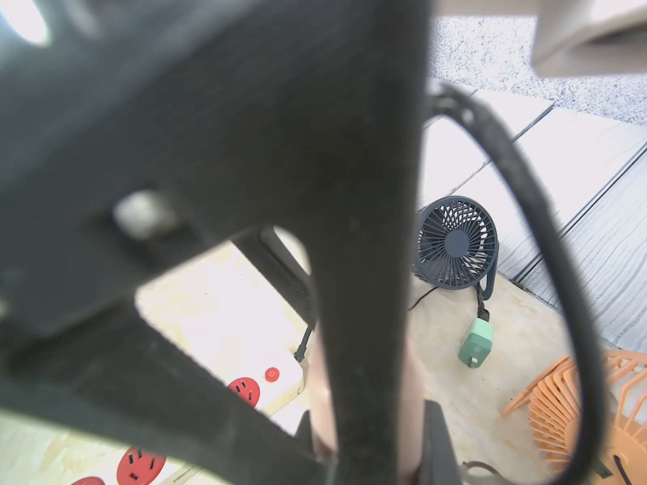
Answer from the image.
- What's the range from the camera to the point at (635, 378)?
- roughly 20.6 centimetres
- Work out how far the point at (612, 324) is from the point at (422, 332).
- roughly 27.7 centimetres
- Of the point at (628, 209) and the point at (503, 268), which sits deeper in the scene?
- the point at (503, 268)
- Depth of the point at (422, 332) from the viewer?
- roughly 36.9 centimetres
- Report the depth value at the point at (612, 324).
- roughly 36.9 centimetres
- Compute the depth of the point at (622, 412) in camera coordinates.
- roughly 20.0 centimetres
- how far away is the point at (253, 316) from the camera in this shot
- roughly 37.5 centimetres
